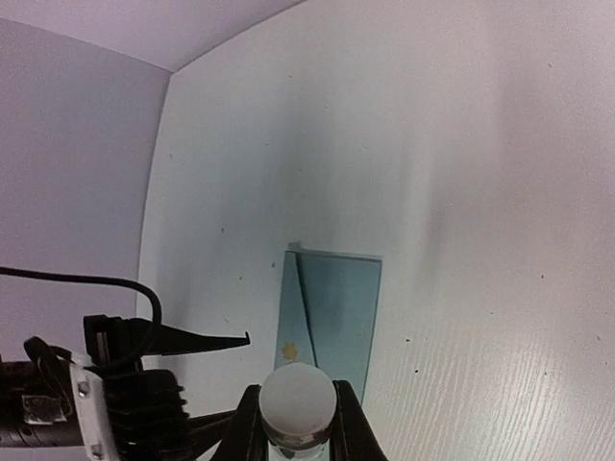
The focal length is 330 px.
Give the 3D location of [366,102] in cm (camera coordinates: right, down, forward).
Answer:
(6.3, -12.3, 29.5)

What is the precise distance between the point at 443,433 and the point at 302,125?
0.328m

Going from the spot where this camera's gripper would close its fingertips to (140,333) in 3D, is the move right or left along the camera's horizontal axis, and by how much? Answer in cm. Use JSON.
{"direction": "left", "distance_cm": 9.1}

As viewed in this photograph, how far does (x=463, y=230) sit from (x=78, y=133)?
0.631 meters

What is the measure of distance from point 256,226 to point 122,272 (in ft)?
1.253

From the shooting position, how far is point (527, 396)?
177 millimetres

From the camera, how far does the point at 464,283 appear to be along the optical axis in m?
0.223

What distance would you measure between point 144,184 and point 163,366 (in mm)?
357

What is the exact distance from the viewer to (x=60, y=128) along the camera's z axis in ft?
1.558

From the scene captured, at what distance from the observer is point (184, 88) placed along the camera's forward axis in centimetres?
56.3

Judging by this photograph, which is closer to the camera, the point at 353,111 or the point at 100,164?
the point at 353,111

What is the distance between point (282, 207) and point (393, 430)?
249 millimetres

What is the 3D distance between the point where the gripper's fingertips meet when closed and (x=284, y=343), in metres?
0.250

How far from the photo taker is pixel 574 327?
164 millimetres

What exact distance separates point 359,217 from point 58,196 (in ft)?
1.753

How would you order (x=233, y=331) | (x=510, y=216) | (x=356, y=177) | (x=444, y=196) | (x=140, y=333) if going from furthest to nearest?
(x=233, y=331) > (x=356, y=177) > (x=444, y=196) > (x=510, y=216) > (x=140, y=333)

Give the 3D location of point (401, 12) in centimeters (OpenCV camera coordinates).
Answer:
(10.2, -22.1, 27.4)

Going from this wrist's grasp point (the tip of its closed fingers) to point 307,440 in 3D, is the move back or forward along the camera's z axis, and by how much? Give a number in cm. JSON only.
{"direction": "back", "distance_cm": 2.7}

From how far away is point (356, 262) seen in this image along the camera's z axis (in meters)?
0.288

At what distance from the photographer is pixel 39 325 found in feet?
1.523

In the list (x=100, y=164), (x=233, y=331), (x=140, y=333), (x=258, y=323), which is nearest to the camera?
(x=140, y=333)

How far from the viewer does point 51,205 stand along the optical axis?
48.0cm

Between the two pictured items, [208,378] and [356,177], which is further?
[208,378]

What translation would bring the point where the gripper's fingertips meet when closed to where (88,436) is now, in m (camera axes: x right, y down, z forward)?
(-0.124, 0.069, 0.047)

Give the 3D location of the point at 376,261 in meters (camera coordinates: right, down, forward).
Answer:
(0.064, 0.026, 0.275)

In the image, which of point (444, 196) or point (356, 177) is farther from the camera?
point (356, 177)

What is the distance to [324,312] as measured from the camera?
0.305 metres
